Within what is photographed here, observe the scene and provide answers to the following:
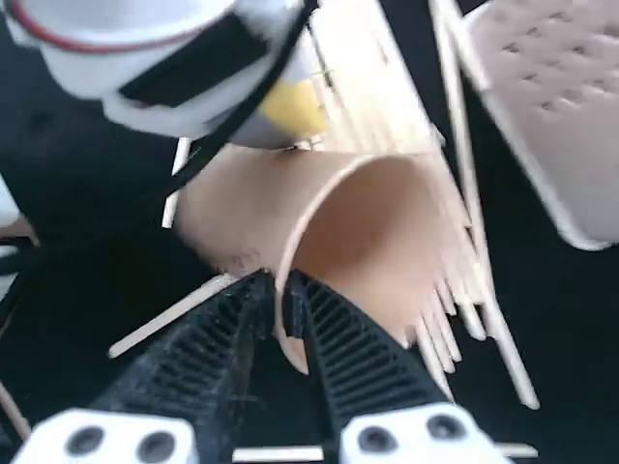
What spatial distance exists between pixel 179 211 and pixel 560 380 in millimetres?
210

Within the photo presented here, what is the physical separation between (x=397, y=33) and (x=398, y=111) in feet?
0.12

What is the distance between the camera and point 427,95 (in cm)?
21.5

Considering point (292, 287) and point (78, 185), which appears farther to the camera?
point (78, 185)

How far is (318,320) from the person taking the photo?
0.11 meters

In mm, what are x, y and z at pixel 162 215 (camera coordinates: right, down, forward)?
(-72, -8, 202)

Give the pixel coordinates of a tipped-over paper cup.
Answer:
(368, 221)

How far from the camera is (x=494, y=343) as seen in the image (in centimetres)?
22.3

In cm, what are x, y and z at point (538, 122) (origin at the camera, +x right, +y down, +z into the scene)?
(9.9, -5.0, 19.8)

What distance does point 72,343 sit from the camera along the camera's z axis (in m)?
0.20

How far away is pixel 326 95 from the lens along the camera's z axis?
20.6 centimetres

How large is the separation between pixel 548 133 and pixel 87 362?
0.762 ft

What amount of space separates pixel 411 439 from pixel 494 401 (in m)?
0.17

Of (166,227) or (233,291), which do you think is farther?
(166,227)

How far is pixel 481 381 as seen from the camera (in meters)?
0.22

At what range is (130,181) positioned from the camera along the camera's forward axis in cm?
19.9

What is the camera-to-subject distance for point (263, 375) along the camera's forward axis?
0.688 feet
